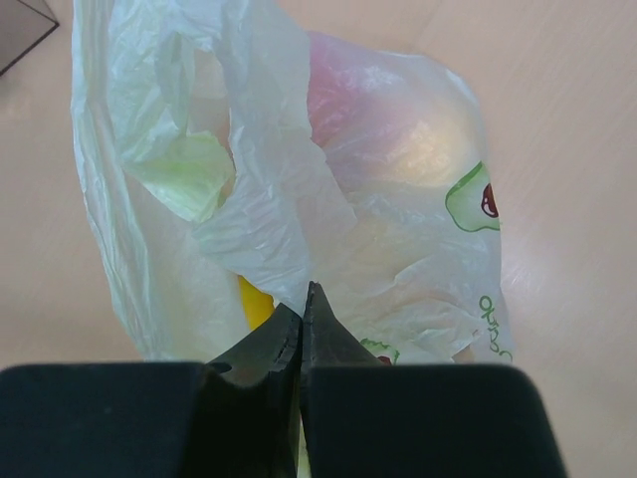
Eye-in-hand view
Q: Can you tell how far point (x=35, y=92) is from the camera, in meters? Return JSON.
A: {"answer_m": 0.353}
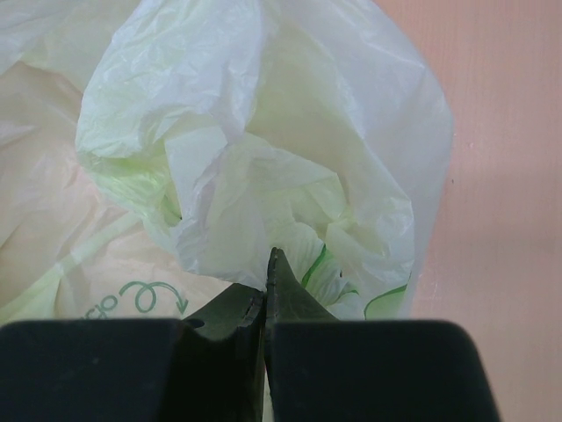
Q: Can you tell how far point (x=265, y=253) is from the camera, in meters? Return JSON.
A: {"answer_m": 0.133}
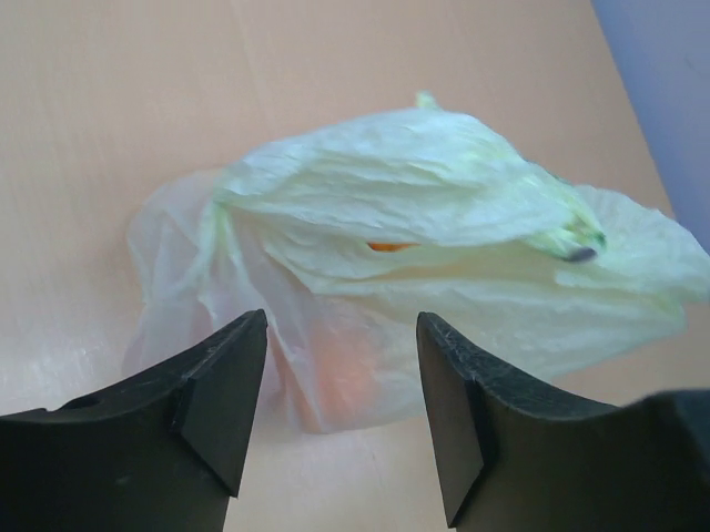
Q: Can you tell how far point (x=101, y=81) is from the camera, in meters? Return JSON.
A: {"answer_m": 0.329}
